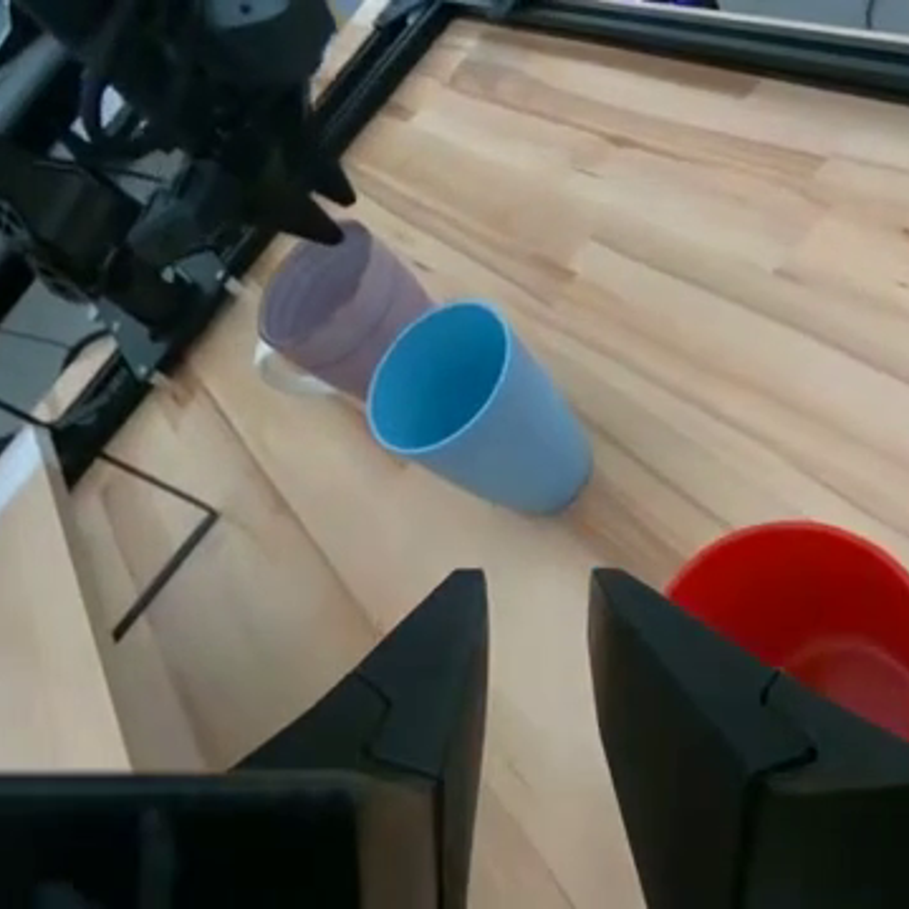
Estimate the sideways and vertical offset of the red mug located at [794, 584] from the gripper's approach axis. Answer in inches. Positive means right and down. [4.0, 3.3]
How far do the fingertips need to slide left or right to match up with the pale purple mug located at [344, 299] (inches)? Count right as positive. -3.1
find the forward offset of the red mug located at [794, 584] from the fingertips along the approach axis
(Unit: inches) 6.1
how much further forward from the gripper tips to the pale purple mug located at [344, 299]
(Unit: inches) 13.7
